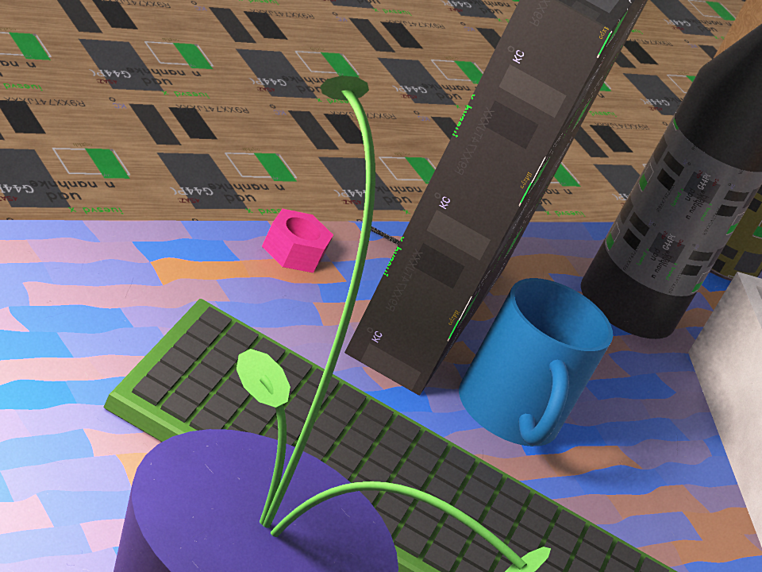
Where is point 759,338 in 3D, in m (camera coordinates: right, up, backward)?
(0.255, -0.036, -1.430)

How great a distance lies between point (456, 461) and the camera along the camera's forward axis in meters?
1.27

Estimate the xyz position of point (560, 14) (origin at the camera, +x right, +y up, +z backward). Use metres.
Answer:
(0.102, 0.154, -1.205)

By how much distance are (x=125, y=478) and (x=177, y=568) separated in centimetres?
23.0

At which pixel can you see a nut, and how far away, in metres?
(297, 241), 1.391 metres

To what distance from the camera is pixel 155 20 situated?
3560 mm

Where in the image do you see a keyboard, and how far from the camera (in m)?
[363, 451], 1.242 m

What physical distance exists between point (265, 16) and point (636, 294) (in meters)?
2.32

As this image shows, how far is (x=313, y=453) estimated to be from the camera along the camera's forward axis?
4.008 feet

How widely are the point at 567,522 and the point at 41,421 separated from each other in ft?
1.05

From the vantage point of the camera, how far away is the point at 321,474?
103.6 centimetres

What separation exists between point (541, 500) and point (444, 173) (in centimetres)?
20.5

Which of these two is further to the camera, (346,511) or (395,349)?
(395,349)

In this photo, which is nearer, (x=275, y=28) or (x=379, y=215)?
(x=379, y=215)

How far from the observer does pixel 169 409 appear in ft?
3.94

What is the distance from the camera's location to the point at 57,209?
118.02 inches

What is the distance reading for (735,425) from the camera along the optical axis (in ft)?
4.69

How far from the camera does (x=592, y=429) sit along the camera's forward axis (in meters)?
1.39

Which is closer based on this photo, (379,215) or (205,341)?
(205,341)
